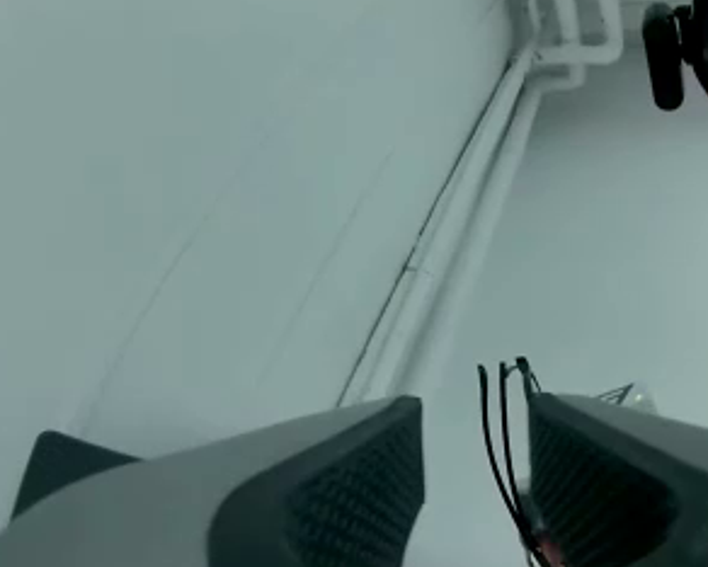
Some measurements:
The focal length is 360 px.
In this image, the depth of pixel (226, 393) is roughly 707 millimeters.
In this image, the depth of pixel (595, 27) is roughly 1117 millimeters.
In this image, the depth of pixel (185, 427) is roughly 656 millimeters.
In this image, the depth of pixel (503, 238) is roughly 1140 millimeters.
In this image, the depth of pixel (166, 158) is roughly 560 millimeters.
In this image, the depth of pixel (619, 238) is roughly 914 millimeters.
